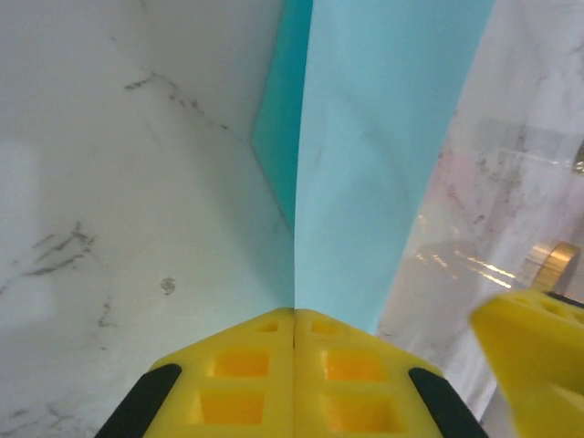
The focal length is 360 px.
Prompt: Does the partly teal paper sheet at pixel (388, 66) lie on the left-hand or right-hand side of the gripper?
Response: Right.

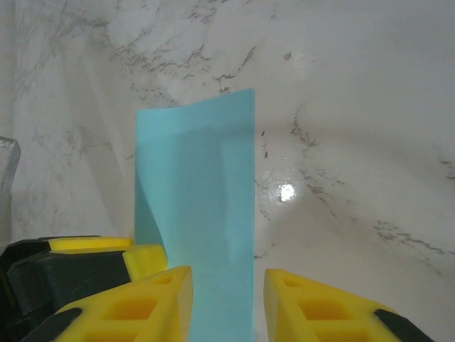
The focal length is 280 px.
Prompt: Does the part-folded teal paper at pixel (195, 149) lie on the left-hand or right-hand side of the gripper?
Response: Left.

